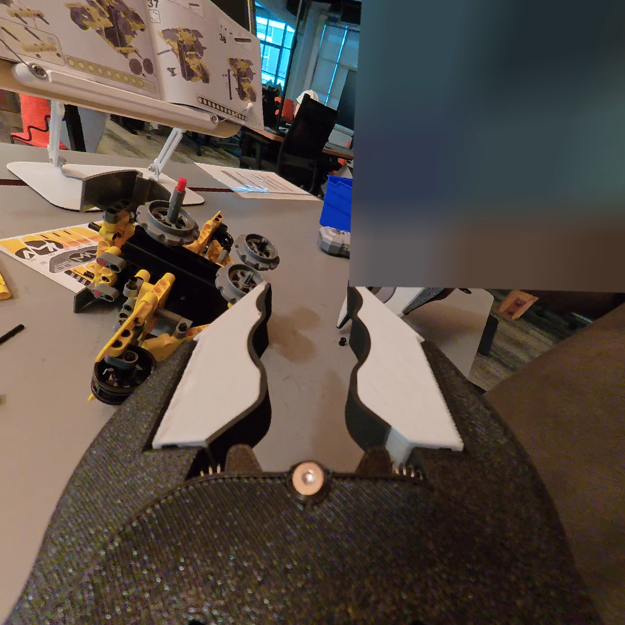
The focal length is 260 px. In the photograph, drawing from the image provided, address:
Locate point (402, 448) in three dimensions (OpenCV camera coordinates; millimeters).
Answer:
(22, 33, 64)

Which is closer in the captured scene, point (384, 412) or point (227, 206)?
point (384, 412)

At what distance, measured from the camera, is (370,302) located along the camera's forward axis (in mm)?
115

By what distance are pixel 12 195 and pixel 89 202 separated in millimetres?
291

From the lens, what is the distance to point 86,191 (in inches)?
6.23

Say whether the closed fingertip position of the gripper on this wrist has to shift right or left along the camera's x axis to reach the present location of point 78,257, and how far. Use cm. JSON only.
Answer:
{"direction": "left", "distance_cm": 24.7}

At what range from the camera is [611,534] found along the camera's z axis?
14.7 cm

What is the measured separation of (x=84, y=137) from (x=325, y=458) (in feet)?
7.47

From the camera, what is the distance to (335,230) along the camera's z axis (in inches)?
19.53

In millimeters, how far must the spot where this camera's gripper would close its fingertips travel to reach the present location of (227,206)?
448

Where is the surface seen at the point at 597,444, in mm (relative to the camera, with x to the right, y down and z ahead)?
(191, 89, 176)

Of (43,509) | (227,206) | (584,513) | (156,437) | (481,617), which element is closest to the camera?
(481,617)

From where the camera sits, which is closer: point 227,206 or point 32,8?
point 32,8

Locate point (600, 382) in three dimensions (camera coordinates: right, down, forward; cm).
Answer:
(21.3, 5.2, 19.4)

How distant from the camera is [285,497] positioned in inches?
1.93

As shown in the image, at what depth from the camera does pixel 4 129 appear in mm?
2270

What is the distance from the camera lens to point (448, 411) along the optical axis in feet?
0.23

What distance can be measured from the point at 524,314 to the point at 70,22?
366.1 centimetres

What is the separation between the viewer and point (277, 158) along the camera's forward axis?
219.4 cm

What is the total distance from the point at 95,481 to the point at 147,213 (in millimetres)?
169

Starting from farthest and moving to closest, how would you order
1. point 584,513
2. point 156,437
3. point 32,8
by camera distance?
point 32,8, point 584,513, point 156,437

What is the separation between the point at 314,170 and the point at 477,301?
220.7cm

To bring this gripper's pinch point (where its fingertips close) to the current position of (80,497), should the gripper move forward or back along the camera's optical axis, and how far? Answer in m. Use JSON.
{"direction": "back", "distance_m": 0.100}

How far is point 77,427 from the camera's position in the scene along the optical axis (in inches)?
6.36

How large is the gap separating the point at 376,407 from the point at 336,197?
562 millimetres

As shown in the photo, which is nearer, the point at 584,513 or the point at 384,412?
the point at 384,412

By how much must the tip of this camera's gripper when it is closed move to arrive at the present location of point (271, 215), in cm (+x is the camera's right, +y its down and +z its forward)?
(-8.9, -19.5, 41.2)
